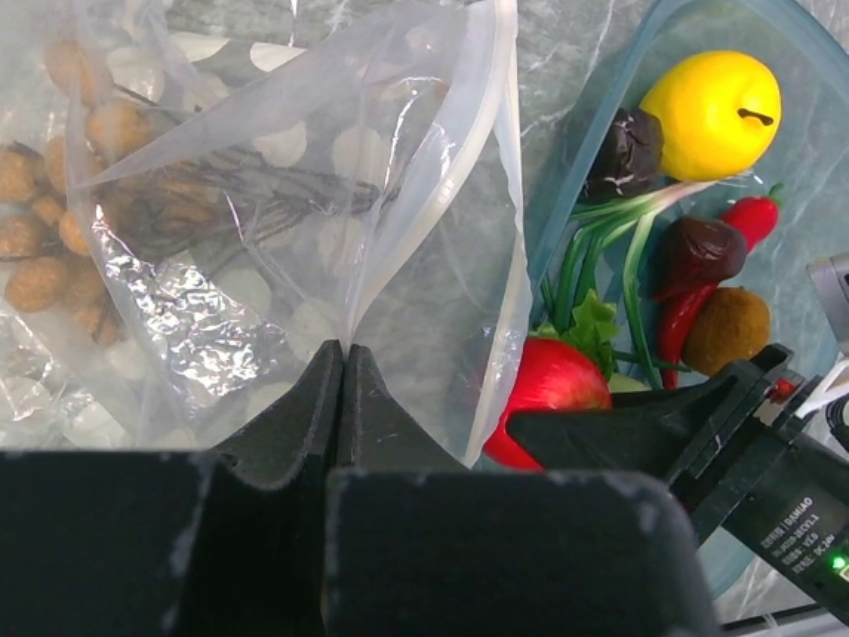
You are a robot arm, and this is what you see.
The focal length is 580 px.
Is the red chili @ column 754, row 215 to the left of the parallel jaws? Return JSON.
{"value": false}
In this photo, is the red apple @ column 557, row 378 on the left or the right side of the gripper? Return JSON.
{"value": "right"}
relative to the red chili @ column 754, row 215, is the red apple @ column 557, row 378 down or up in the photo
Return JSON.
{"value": "down"}
